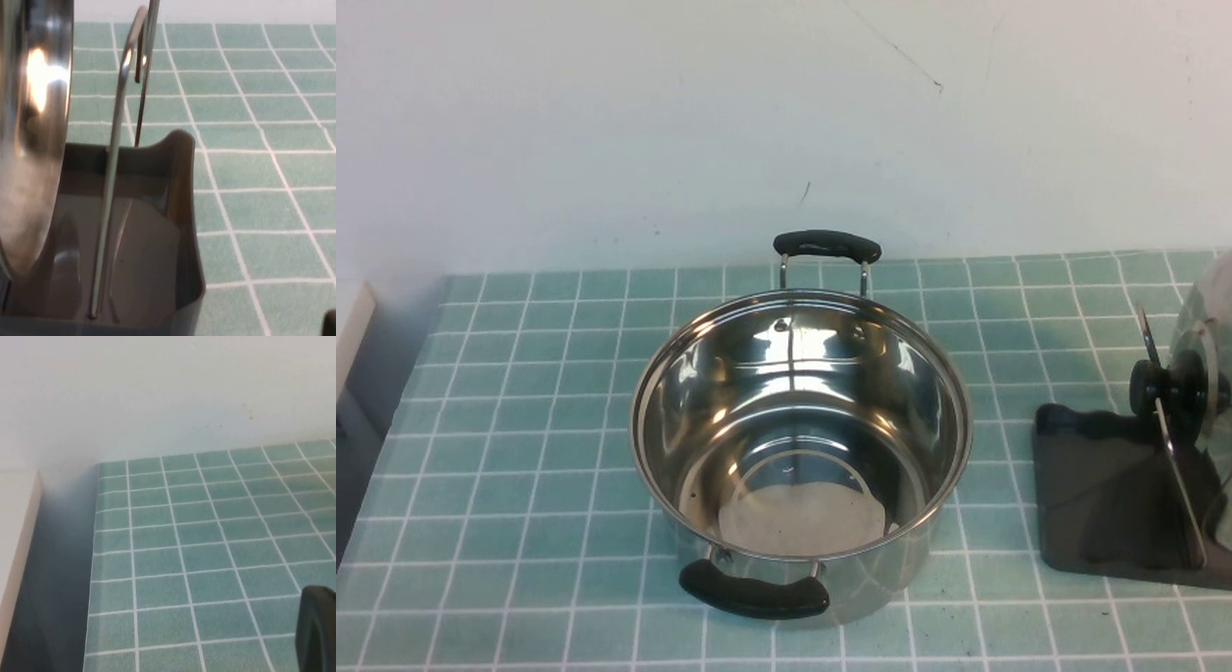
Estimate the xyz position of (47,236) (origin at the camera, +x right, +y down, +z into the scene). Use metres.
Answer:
(-0.070, 0.040, 0.340)

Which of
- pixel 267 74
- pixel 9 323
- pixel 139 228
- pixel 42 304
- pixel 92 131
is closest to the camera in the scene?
pixel 9 323

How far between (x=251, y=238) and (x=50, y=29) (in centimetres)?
16.8

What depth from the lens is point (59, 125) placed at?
0.337 m

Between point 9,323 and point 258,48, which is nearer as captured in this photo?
point 9,323

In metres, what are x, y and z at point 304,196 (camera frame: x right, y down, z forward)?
(0.089, 0.019, 0.398)

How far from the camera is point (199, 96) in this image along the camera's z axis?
1.577ft

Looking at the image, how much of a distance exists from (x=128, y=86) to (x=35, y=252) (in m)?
0.225

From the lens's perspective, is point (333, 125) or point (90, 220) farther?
point (333, 125)

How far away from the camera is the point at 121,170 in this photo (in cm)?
38.8

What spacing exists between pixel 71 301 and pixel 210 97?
0.233 metres

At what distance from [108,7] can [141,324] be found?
0.346m

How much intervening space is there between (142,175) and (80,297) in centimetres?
10.7

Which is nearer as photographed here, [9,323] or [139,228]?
[9,323]

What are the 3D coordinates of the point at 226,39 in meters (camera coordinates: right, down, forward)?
(0.053, -0.118, 0.561)

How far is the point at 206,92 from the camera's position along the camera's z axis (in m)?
0.487

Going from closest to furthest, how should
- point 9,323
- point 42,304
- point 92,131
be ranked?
point 9,323 → point 42,304 → point 92,131

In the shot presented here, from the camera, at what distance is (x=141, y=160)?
0.386 metres

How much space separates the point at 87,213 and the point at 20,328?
0.102 m

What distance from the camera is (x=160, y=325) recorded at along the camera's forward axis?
0.279 meters

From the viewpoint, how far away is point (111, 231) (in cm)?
34.9

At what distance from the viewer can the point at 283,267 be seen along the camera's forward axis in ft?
1.133

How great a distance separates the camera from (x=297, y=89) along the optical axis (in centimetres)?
50.4
